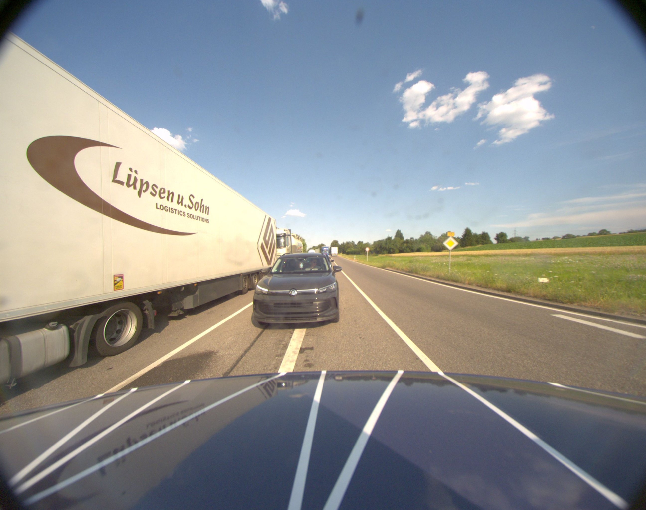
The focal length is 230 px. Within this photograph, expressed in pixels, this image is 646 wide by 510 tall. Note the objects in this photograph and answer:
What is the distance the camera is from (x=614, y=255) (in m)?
17.9

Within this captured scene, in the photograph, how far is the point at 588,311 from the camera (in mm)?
5652

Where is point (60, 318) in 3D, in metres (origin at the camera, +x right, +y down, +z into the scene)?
(-3.31, 0.76, 2.85)

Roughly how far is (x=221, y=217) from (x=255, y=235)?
136 inches

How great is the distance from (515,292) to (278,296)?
8010 millimetres

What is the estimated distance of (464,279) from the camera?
11184 mm

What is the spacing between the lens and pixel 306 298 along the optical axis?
14.1 feet

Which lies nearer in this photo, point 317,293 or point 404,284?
point 317,293

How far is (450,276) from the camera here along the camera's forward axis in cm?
1171

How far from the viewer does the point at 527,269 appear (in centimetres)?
1433

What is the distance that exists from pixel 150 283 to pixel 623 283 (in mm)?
13995

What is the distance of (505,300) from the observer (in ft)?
23.7

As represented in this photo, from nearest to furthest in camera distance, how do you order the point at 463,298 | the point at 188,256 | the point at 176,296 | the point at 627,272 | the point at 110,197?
the point at 110,197 < the point at 176,296 < the point at 188,256 < the point at 463,298 < the point at 627,272

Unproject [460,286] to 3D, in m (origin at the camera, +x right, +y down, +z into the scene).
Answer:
(6.05, 1.30, 10.09)

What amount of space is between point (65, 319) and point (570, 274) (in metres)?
15.8

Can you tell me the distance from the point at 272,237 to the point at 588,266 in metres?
18.2

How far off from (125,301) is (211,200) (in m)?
3.66

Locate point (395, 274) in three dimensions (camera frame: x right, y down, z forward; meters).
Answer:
(5.38, 1.26, 17.20)

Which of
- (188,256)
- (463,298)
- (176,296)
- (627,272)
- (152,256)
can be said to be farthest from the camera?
(627,272)

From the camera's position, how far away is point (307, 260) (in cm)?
622

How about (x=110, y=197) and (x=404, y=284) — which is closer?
(x=110, y=197)

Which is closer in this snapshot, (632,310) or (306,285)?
(306,285)

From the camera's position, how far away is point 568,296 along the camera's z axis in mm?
6438
